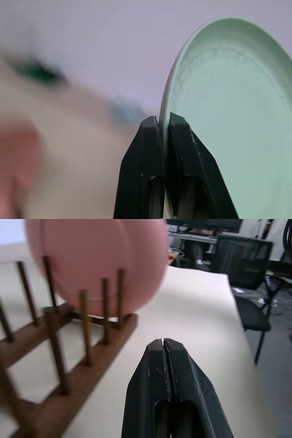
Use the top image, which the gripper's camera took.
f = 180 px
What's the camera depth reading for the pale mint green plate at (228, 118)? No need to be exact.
141 mm

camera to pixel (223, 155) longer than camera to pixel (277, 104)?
no

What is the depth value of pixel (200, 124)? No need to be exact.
127 mm

